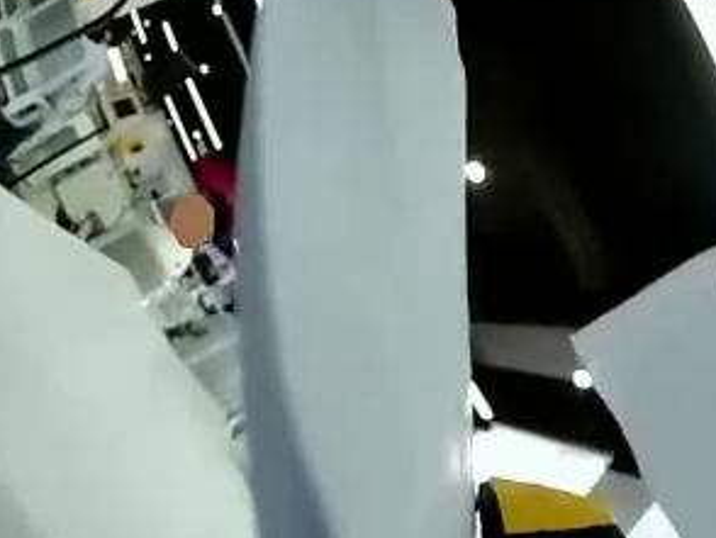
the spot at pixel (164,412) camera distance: 18.9in
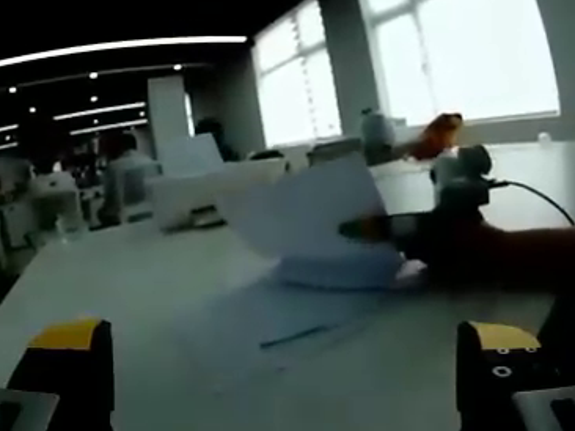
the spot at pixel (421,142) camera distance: 68.0in
